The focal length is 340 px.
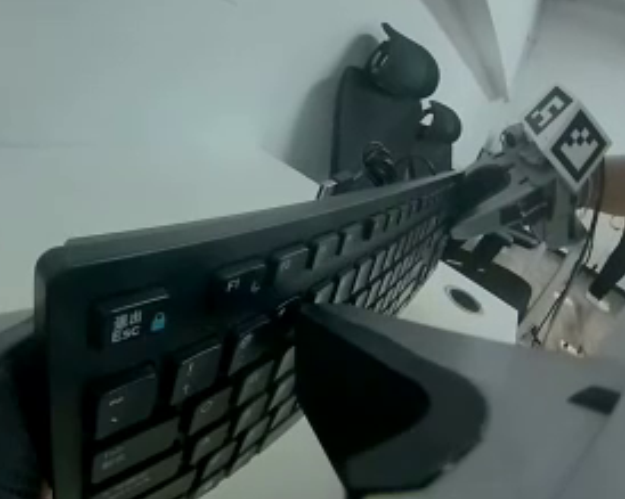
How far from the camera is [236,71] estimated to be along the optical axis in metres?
0.569

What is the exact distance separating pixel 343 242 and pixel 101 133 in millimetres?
457

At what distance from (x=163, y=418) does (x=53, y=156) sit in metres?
0.426

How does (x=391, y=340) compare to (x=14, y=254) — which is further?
(x=14, y=254)

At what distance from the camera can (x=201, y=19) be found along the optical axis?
1.440 ft

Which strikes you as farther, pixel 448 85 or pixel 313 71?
pixel 448 85

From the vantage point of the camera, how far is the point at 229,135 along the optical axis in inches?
25.90

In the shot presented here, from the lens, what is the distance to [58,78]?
1.037ft

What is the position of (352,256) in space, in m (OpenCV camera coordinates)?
(0.016, 0.003, 0.145)

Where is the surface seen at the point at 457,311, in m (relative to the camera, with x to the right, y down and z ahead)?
(0.201, 0.090, 0.517)

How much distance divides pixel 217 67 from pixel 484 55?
2378 millimetres

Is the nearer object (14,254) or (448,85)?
(14,254)

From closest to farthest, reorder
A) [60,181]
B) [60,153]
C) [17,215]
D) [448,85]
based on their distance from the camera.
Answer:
1. [17,215]
2. [60,181]
3. [60,153]
4. [448,85]

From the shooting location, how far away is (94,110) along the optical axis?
0.389m

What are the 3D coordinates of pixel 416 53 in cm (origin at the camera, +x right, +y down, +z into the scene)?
(33.6, -53.9, 93.4)

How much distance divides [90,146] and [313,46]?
0.554 meters

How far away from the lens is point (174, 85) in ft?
1.566

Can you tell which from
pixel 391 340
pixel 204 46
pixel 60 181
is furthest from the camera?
pixel 204 46

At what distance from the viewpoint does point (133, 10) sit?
34.0cm

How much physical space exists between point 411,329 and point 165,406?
0.071 meters

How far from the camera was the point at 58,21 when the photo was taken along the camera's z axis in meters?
0.269

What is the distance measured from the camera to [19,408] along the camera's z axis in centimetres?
6.3

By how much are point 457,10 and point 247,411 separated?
1.852 meters
